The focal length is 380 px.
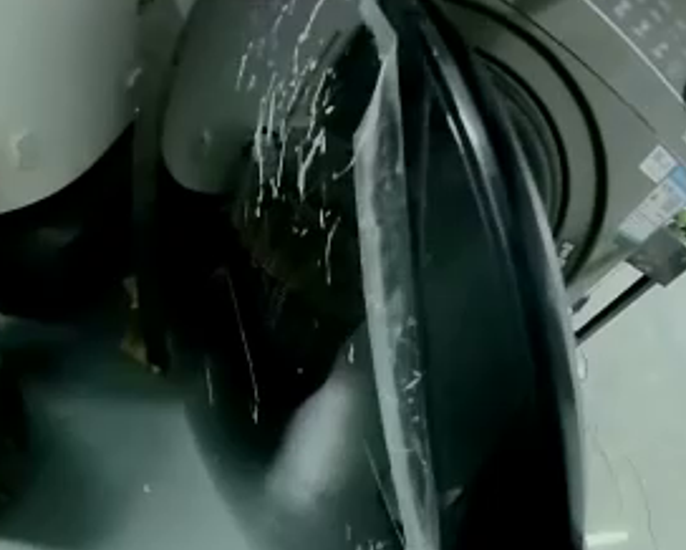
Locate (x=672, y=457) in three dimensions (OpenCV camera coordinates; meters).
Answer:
(1.787, 0.976, 1.402)

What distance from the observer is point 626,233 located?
1.295ft

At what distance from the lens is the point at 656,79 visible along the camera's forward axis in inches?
10.89

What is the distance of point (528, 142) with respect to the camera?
0.366m

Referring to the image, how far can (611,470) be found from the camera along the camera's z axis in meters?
1.253

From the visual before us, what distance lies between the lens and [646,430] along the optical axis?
58.80 inches

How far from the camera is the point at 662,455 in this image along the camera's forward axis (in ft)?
4.584

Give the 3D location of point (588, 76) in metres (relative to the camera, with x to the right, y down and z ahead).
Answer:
(0.199, -0.196, 0.296)

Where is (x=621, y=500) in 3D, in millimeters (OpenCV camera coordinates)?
(1164, 975, 1149)

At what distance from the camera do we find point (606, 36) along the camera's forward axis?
0.882 feet

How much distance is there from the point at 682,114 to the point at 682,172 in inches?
3.00

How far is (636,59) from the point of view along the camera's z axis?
0.271 meters

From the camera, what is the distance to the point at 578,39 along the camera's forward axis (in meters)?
0.278
